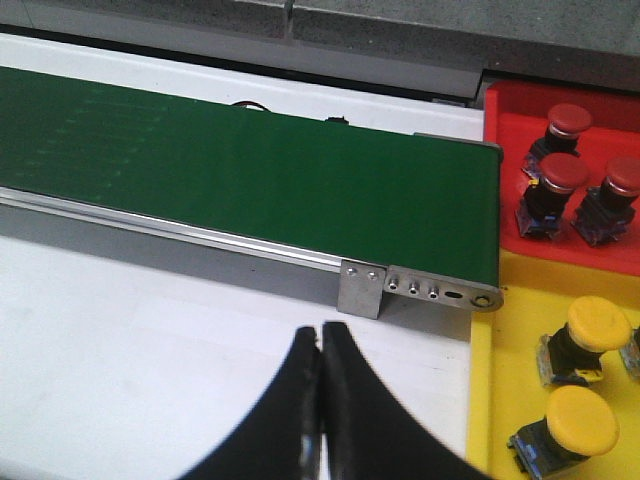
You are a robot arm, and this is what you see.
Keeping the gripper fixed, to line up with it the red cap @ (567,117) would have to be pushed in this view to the left.
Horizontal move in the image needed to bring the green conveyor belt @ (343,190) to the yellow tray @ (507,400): right.
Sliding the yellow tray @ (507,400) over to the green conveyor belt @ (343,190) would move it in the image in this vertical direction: up.
